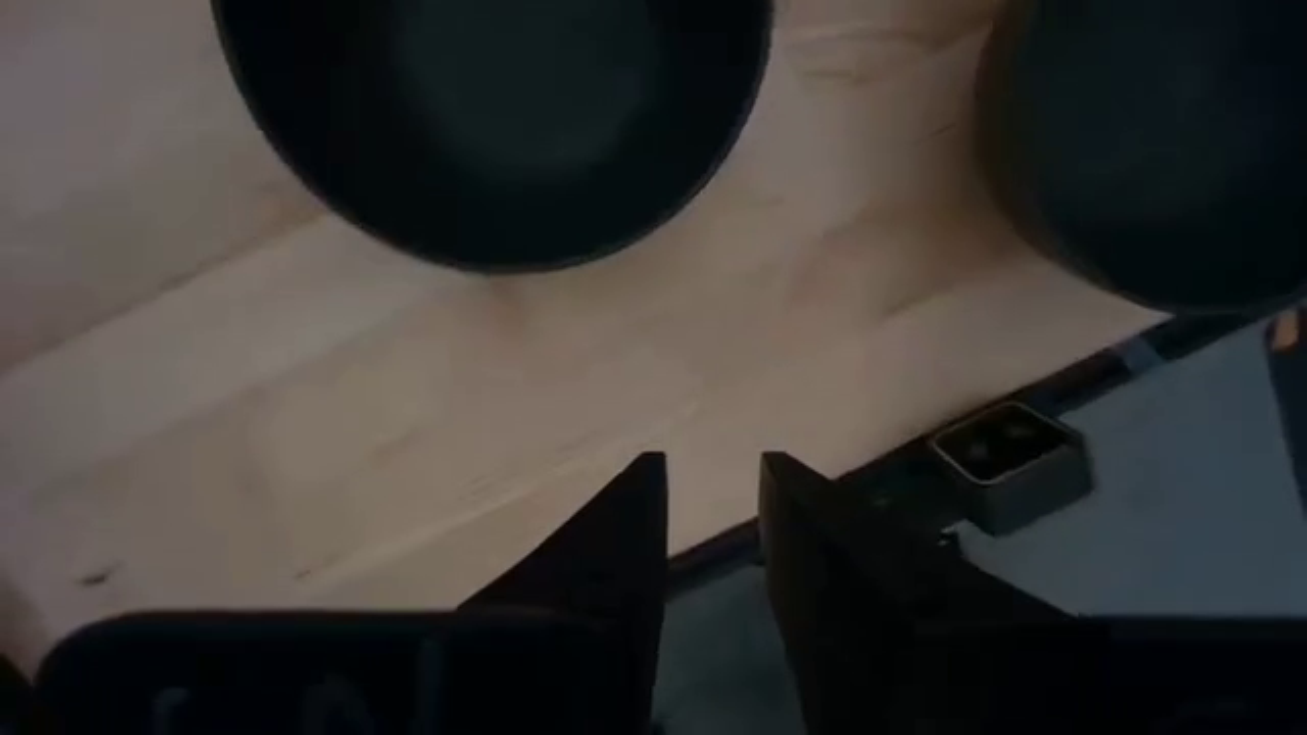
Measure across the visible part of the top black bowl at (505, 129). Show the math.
Physical size ≈ 13.3 cm
Edge pixels: (268, 135), (736, 135)
Apparent size = 736 − 268 = 468 px
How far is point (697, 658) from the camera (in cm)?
32.8
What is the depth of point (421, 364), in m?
0.278
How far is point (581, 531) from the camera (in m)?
0.075
